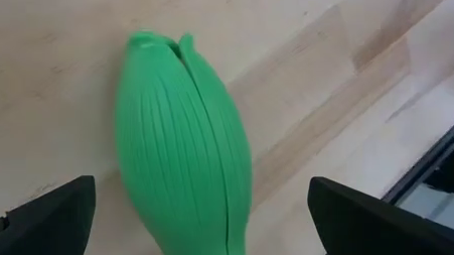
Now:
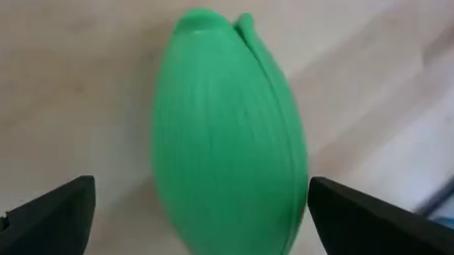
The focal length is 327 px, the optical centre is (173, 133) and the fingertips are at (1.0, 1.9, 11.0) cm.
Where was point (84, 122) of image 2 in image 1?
[50, 122]
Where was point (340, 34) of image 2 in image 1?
[272, 44]
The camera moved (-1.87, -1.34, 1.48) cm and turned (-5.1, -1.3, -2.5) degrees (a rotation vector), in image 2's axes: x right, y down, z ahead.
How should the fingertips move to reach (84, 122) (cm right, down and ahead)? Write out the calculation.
In image 1: (50, 122)
Lens distortion: small
Corrected for the turn = (50, 122) rotated by (5.1, 1.3, 2.5) degrees = (59, 88)
Parallax in y = 88 - 122 = -34 px
Pixels from centre = 88 - 133 = -45 px
Depth = (focal length * move down - pixels from centre * move ahead) / parallax = (327 * (-1.34) - (-45) * 1.48) / (-34) = (-438.18 - (-66.6)) / (-34) = -371.58 / (-34) = 10.9 cm
Right of the camera = (x - centre x) * depth / focal length = (84 - 173) * 10.9 / 327 = -3.0 cm
Down from the camera = (y - centre y) * depth / focal length = (122 - 133) * 10.9 / 327 = -0.4 cm
From the fingertips = (right, down, depth) - fingertips = (-3.0, -0.4, 10.9) - (1.0, 1.9, 11.0) = (-4.0, -2.3, -0.1) cm
Between the fingers? no
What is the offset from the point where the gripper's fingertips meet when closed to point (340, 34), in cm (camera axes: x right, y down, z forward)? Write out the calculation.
In image 1: (272, 44)
Lens distortion: small
Corrected for the turn = (272, 44) rotated by (5.1, 1.3, 2.5) degrees = (288, 16)
Parallax in x = 288 - 340 = -52 px
Pixels from centre = 288 - 173 = 115 px
Depth = (focal length * move right - pixels from centre * move ahead) / parallax = (327 * (-1.87) - 115 * 1.48) / (-52) = (-611.49 - 170.2) / (-52) = -781.69 / (-52) = 15.0 cm
Right of the camera = (x - centre x) * depth / focal length = (340 - 173) * 15.0 / 327 = 7.7 cm
Down from the camera = (y - centre y) * depth / focal length = (34 - 133) * 15.0 / 327 = -4.5 cm
From the fingertips = (right, down, depth) - fingertips = (7.7, -4.5, 15.0) - (1.0, 1.9, 11.0) = (6.7, -6.4, 4.0) cm
Between the fingers? no
